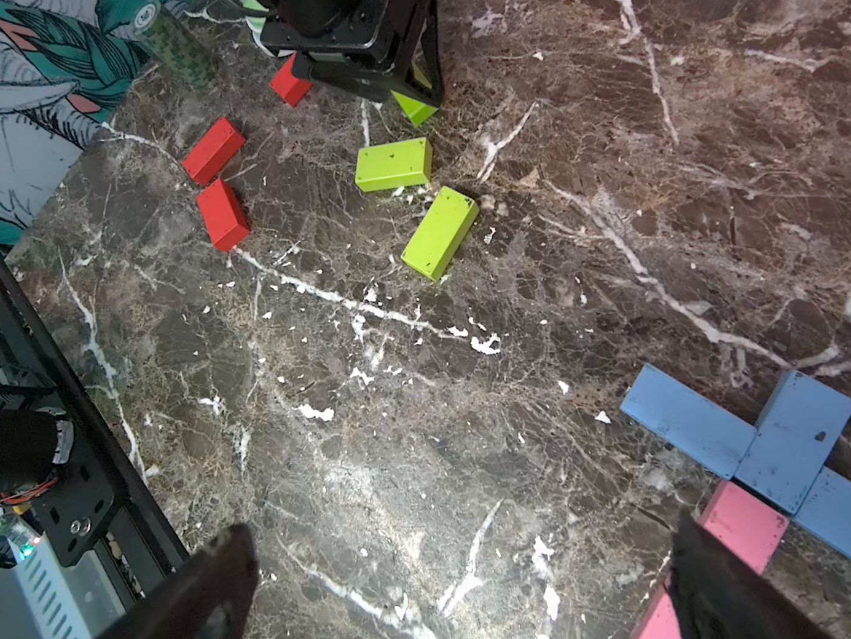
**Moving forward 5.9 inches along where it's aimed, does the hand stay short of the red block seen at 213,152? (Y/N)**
Y.

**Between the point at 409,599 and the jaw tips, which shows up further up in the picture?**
The jaw tips.

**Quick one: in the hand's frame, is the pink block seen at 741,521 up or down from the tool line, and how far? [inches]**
down: 3.6

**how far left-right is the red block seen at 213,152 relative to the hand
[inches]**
left: 9.5

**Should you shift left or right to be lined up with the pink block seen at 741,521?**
right

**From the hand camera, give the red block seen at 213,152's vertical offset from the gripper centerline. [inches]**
up: 1.3

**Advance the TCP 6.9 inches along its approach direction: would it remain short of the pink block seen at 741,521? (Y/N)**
N.

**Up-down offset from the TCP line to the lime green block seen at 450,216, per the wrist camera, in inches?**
up: 0.4

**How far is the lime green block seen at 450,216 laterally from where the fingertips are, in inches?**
left: 0.3

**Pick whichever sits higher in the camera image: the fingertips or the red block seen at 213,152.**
The red block seen at 213,152.

